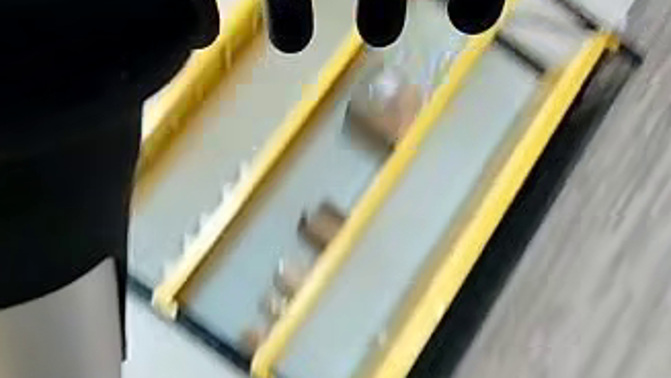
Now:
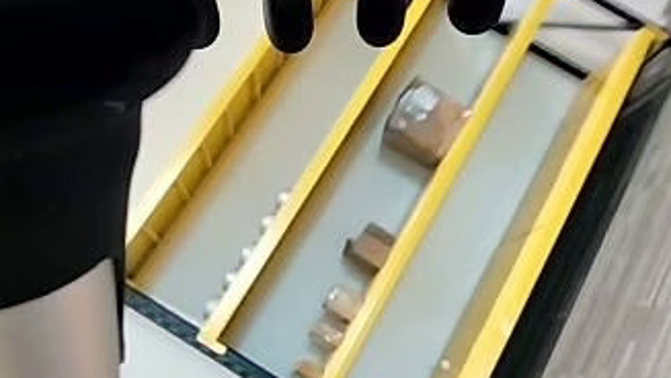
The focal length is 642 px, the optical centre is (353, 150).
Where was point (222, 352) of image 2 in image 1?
[173, 316]
